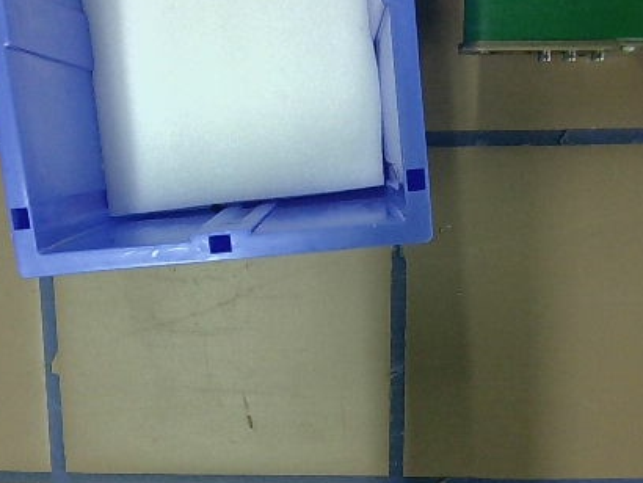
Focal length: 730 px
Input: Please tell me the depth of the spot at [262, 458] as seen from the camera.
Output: About 51.3 cm.
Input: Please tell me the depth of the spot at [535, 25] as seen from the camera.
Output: About 39.1 cm.
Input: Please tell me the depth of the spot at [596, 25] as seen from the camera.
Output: About 39.1 cm.
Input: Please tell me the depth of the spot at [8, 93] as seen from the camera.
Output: About 34.1 cm.
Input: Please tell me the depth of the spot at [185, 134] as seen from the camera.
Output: About 44.0 cm.
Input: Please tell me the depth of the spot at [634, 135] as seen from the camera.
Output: About 46.7 cm.
